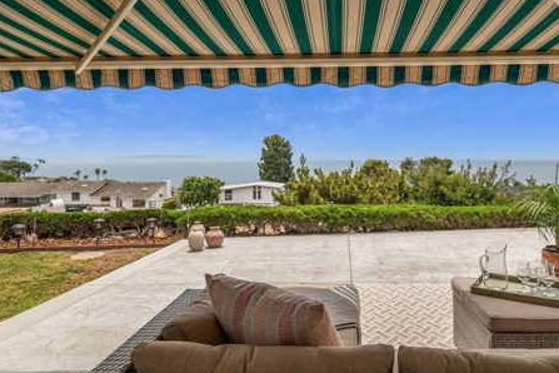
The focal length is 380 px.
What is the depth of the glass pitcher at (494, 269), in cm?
296.3
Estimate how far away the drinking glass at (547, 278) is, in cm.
273.5
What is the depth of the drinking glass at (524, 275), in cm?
277.9
